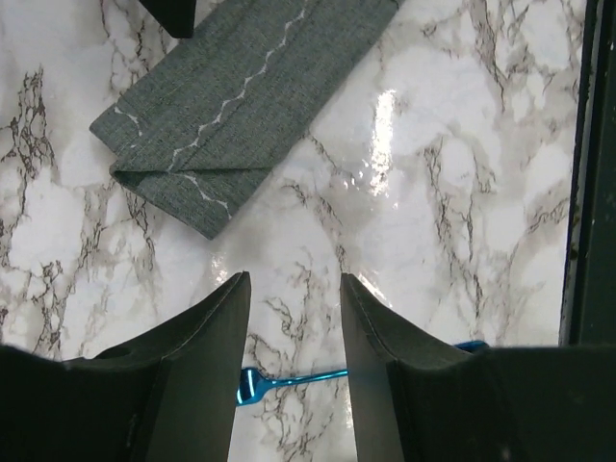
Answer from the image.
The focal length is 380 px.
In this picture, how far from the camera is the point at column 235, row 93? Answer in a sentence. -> From where the picture was taken, the point at column 235, row 93 is about 23.2 cm away.
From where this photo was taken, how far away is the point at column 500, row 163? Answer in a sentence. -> The distance from the camera to the point at column 500, row 163 comes out to 27.5 cm.
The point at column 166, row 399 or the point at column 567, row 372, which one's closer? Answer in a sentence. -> Comparing how far the point at column 567, row 372 and the point at column 166, row 399 are from the camera, the nearer is the point at column 567, row 372.
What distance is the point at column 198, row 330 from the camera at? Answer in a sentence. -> The distance from the camera to the point at column 198, row 330 is 8.8 cm.
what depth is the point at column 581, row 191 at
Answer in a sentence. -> The point at column 581, row 191 appears at a camera distance of 28.3 cm.
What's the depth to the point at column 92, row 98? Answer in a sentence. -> From where the picture was taken, the point at column 92, row 98 is about 24.0 cm away.
